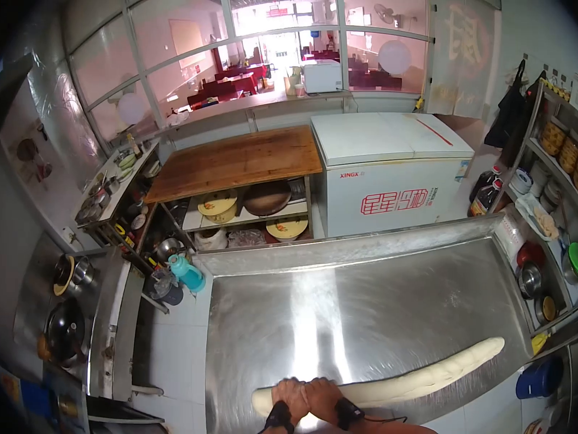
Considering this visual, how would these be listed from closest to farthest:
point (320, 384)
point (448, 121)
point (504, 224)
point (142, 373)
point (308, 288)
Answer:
point (320, 384) < point (308, 288) < point (142, 373) < point (504, 224) < point (448, 121)

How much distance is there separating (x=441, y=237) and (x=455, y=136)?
1.058 meters

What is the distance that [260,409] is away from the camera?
405 millimetres

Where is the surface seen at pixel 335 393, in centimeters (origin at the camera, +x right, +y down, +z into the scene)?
(11.0, 44.2, 41.6)

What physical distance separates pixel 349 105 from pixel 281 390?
68.55 inches

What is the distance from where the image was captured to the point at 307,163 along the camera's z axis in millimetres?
1262

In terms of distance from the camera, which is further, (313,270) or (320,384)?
(313,270)

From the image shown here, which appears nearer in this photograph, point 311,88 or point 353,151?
point 353,151

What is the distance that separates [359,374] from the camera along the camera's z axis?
19.40 inches

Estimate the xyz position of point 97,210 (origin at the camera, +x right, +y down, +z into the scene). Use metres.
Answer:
(-1.197, -0.050, 1.000)

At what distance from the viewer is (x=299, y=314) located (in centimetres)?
64.2

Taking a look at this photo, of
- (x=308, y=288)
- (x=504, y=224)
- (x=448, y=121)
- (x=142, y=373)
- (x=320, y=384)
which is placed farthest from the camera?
(x=448, y=121)

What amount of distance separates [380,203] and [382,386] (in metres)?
1.179

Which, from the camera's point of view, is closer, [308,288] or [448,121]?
[308,288]

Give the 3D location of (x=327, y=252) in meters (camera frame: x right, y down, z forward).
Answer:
(0.119, 0.110, 0.674)

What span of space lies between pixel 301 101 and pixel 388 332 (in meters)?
1.511

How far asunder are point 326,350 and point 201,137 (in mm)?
1714

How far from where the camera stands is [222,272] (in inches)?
29.72

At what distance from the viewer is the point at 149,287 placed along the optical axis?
4.456 ft

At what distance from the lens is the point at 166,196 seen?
1302 mm

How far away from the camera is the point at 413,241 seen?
65.9 centimetres

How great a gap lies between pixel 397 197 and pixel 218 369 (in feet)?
4.597

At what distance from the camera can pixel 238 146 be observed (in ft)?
5.074
